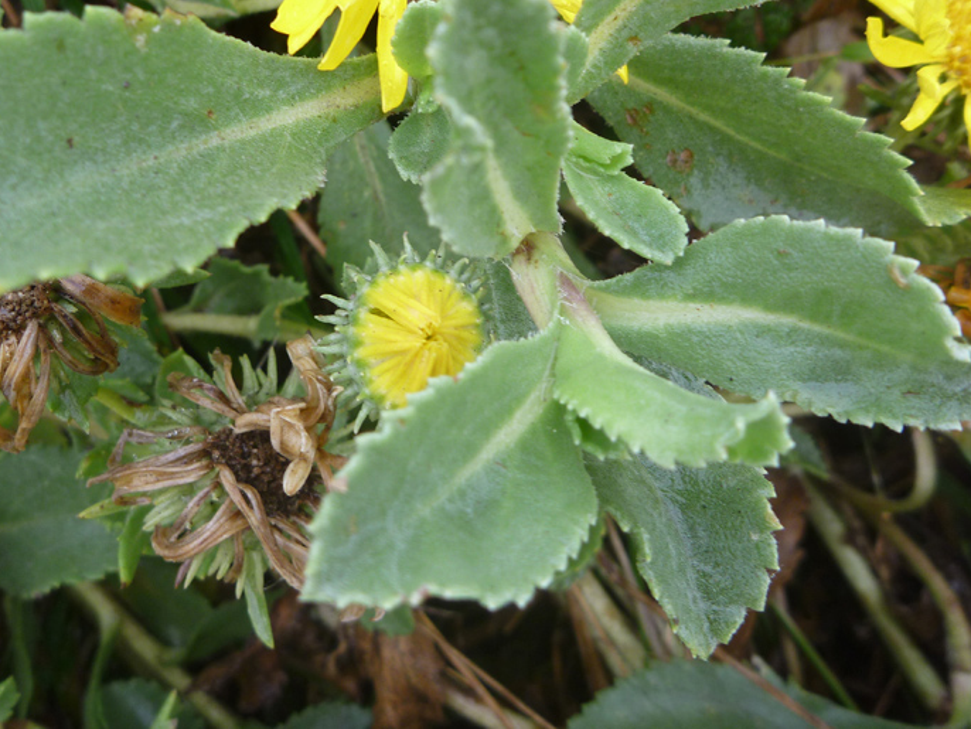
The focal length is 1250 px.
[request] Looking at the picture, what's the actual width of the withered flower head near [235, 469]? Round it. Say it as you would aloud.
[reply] two centimetres
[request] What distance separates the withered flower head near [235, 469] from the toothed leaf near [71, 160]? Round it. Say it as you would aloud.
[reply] three centimetres
